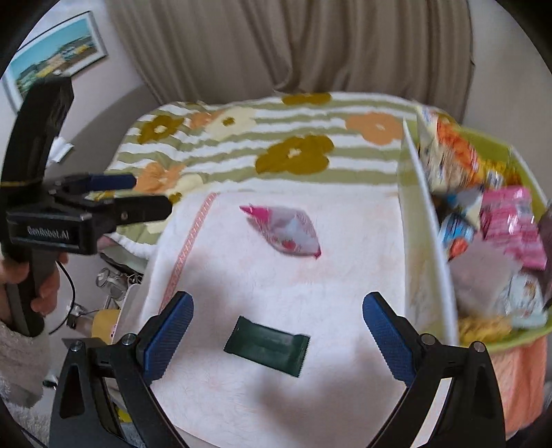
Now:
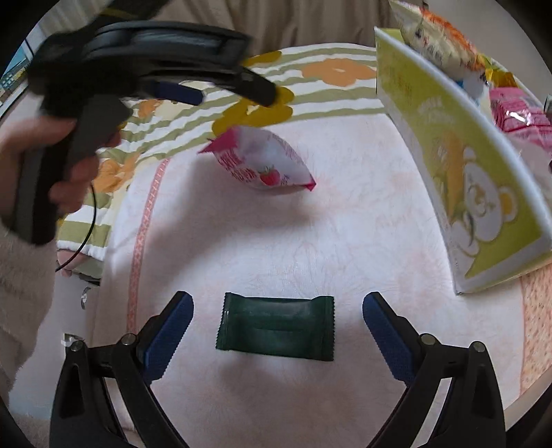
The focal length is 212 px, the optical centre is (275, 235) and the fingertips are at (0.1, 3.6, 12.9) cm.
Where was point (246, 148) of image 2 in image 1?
[275, 223]
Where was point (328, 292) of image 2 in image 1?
[307, 333]
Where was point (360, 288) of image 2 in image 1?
[329, 336]
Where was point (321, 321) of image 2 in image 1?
[297, 351]
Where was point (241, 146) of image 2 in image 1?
[271, 221]
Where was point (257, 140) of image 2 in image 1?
[284, 218]
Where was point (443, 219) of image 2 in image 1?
[408, 300]
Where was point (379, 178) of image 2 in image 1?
[370, 259]
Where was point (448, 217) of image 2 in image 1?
[410, 301]
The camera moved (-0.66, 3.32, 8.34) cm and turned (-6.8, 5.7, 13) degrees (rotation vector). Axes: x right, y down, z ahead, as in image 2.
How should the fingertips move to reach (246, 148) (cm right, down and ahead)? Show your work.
In image 1: (275, 223)
Lens distortion: too large to triangulate
Depth ≈ 16.8 cm
Right of the camera ≈ -2.5 cm
Down from the camera ≈ -7.4 cm
From the fingertips = (right, down, depth) - fingertips = (-2.5, -7.4, 16.8) - (0.1, 3.6, 12.9) = (-2.6, -11.0, 3.9) cm
Would the fingertips close on that exact spot? no
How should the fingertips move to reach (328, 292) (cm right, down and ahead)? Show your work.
In image 1: (307, 333)
Lens distortion: too large to triangulate
Depth ≈ 16.8 cm
Right of the camera ≈ 4.4 cm
Down from the camera ≈ 4.7 cm
From the fingertips = (right, down, depth) - fingertips = (4.4, 4.7, 16.8) - (0.1, 3.6, 12.9) = (4.3, 1.1, 3.9) cm
Would the fingertips close on that exact spot? no
